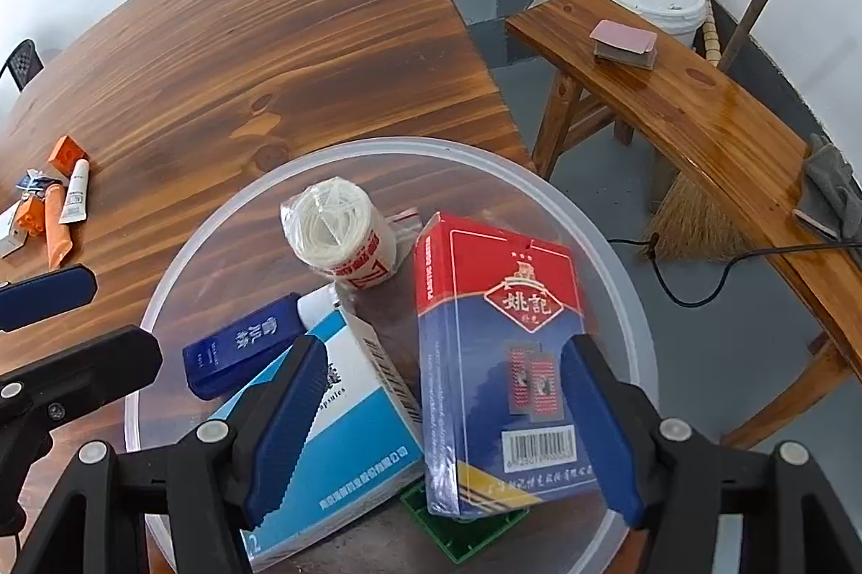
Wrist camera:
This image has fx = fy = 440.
[request] Which is safer from a crop that removes the bottom part of the photo, the blue bottle @ (242, 345) or the white roll?
[reply] The white roll.
[request] Scanning this photo from bottom to top, which do you reach first, the white roll or the blue bottle @ (242, 345)?
[reply] The blue bottle.
